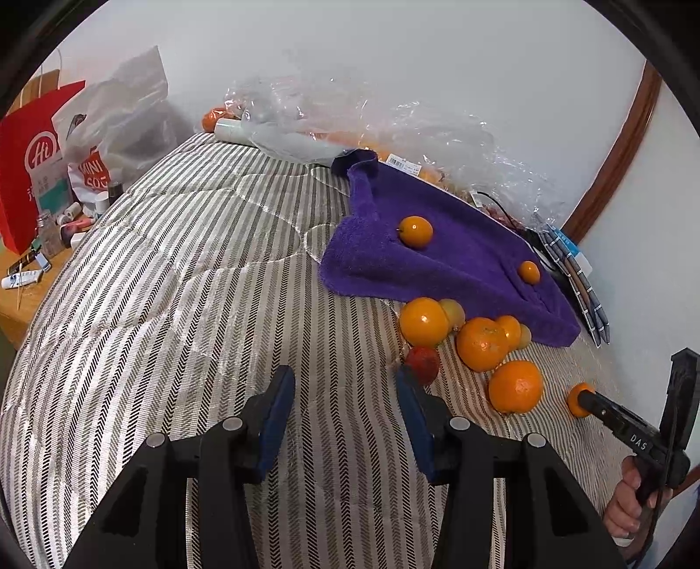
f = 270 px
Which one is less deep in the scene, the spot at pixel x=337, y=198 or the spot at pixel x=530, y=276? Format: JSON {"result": "spot at pixel x=337, y=198"}
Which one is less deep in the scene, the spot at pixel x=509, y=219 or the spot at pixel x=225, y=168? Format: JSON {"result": "spot at pixel x=225, y=168"}
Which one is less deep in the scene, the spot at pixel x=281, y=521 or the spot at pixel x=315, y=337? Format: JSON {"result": "spot at pixel x=281, y=521"}
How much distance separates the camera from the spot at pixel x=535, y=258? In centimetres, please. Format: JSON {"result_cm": 37.1}
